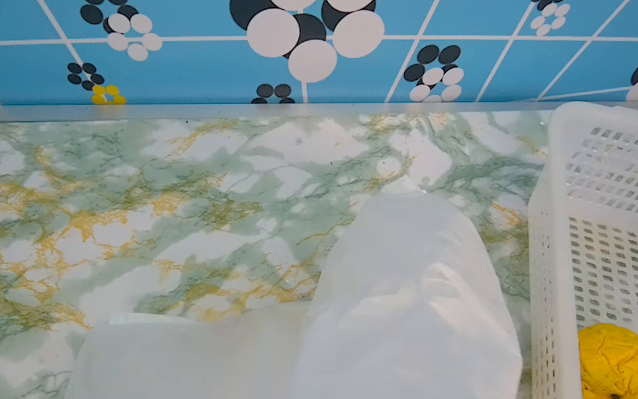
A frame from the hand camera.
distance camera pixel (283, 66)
506 mm
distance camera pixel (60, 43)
437 mm
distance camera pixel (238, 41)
473 mm
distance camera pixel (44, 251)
390 mm
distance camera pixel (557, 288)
341 mm
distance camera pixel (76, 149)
450 mm
